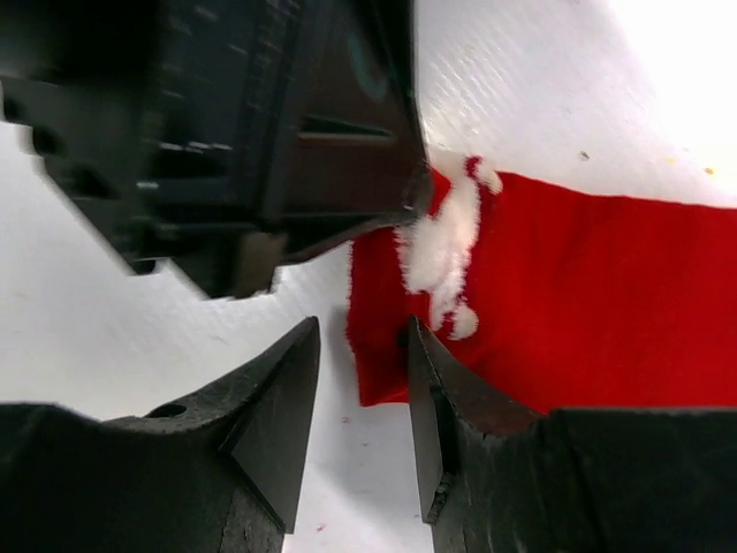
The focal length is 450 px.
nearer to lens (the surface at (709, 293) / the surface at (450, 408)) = the surface at (450, 408)
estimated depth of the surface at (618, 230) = 147 millimetres
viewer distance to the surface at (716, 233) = 149 millimetres
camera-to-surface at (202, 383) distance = 168 millimetres
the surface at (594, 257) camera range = 148 millimetres
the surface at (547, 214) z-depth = 149 millimetres
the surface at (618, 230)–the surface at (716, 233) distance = 34 millimetres
